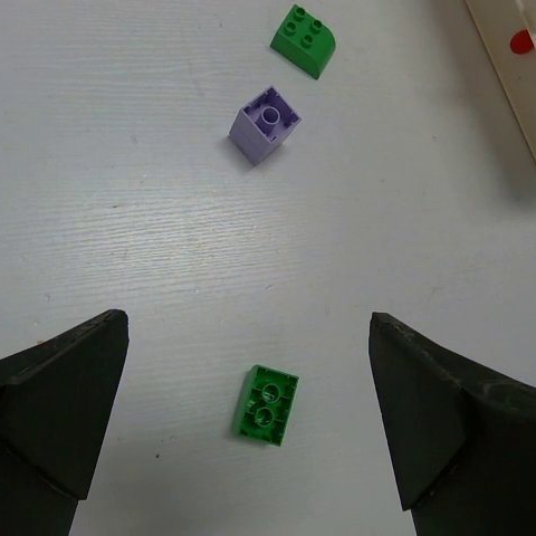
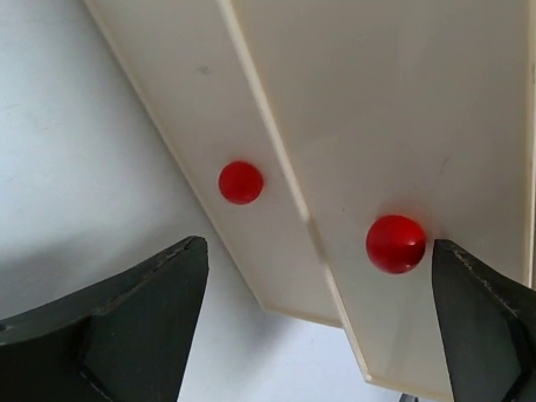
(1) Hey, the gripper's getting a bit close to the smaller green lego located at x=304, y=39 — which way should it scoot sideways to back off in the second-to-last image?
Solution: Left.
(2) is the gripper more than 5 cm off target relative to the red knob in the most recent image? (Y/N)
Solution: N.
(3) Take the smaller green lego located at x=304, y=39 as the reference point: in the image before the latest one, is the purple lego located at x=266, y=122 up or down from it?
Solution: Down.
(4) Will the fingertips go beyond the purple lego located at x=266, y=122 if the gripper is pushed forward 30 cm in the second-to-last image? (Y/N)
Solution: Y.
